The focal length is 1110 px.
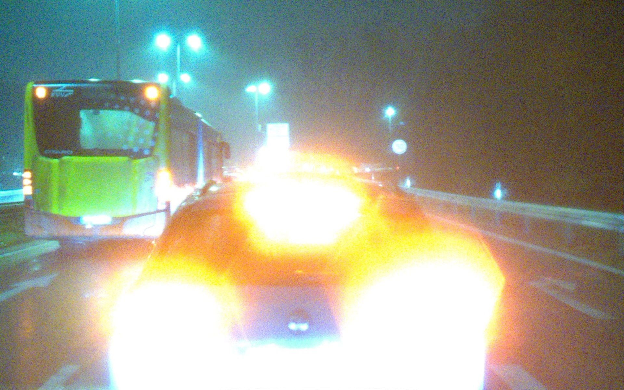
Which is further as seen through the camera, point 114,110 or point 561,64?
point 561,64

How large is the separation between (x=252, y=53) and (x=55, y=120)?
47.6 ft

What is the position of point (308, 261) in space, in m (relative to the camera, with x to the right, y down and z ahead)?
(-0.01, 0.30, 4.74)

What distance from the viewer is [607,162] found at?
122 feet

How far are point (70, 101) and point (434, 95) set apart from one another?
5858cm

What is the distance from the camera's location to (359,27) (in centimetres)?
470

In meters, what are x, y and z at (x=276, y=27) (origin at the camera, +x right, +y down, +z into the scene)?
(-0.15, -0.74, 5.03)

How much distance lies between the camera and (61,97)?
18.6 metres

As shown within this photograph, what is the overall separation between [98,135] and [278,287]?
14.4 m

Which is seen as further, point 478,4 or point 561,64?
point 478,4

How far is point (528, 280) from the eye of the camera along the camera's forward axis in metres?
16.2

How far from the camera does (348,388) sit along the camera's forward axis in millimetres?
4634

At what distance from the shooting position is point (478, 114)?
195 ft

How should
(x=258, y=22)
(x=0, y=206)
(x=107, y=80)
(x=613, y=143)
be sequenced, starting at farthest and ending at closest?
(x=613, y=143) > (x=0, y=206) > (x=107, y=80) > (x=258, y=22)

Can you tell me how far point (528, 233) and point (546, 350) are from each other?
18.5 metres

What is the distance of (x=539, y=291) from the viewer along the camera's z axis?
1451cm

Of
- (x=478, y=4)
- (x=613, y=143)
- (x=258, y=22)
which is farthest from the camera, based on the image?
(x=478, y=4)

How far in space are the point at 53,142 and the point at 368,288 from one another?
577 inches

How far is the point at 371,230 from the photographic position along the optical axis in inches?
195

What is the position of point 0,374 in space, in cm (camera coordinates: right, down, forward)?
(-232, 136, 833)

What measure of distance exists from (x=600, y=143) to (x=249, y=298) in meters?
32.1

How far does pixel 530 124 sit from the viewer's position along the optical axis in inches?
1834

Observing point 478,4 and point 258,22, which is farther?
point 478,4
